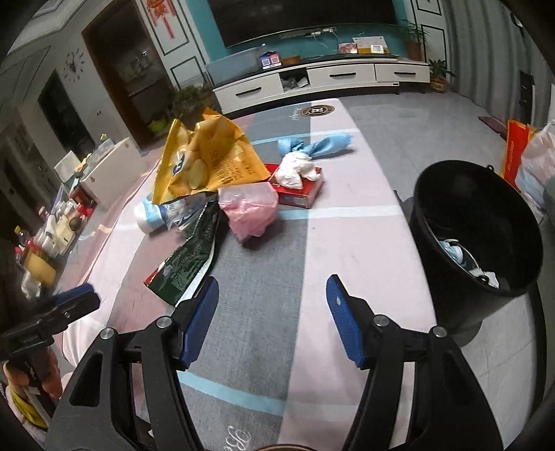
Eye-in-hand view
What's the actual width across the pink plastic bag seen at (252, 210)?
Answer:
0.054 m
Which one is more in the foreground, the yellow chip bag seen at (205, 160) or the blue cloth?
Answer:
the yellow chip bag
Depth estimate for the white TV cabinet, please.
Answer:
1.473 m
